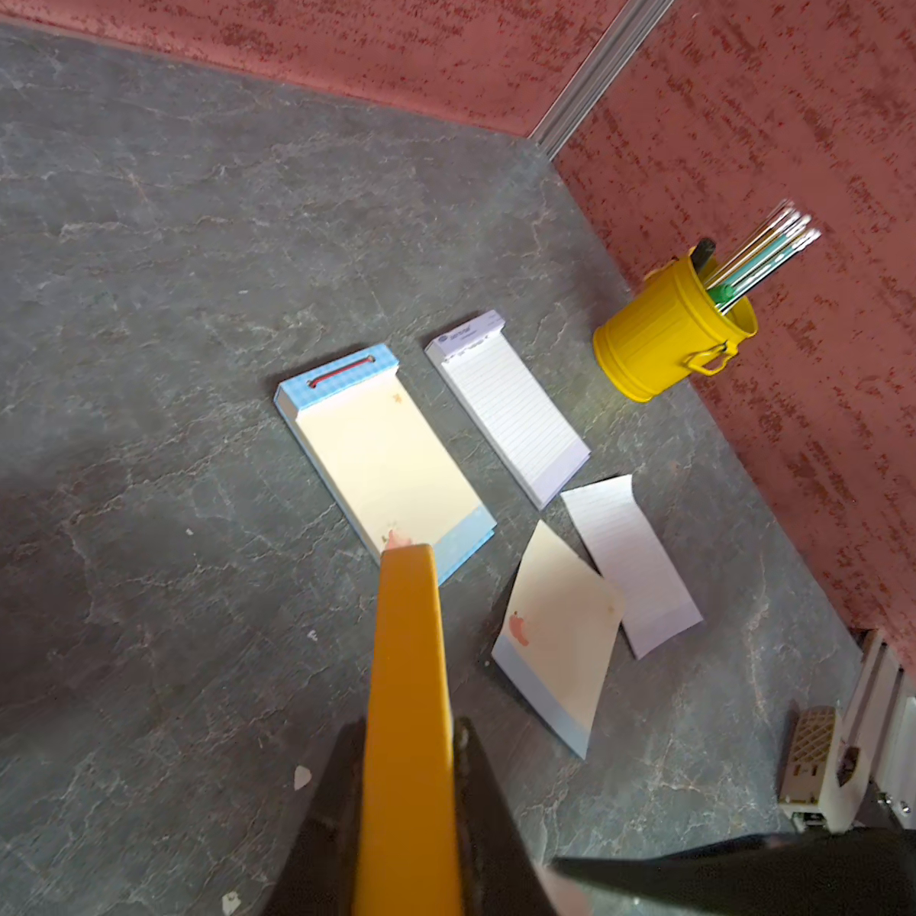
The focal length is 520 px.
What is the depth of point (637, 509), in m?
0.460
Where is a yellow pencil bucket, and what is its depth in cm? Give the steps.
Location: (667, 338)
Opposite edges: (634, 299), (714, 374)
Size in pixels = √((714 − 634)² + (374 − 299)²) = 110 px
True size ≈ 10.3 cm
Depth = focal length × true size / size in pixels = 520 × 10.3 / 110 = 48.7 cm
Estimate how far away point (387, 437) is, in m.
0.339
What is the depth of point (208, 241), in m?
0.345
